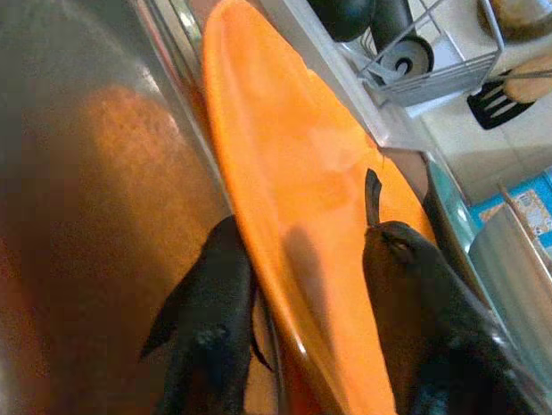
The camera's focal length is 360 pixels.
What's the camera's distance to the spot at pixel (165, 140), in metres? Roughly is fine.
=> Approximately 0.13 metres.
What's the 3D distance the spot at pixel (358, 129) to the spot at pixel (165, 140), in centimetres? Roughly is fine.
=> Approximately 15 centimetres.
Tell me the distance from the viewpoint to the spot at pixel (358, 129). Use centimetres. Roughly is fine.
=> Approximately 24 centimetres.
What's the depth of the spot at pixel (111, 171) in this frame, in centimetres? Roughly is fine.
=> Approximately 12 centimetres.
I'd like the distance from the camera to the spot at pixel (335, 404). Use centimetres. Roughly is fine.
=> Approximately 7 centimetres.
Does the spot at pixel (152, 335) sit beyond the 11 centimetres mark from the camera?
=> No.
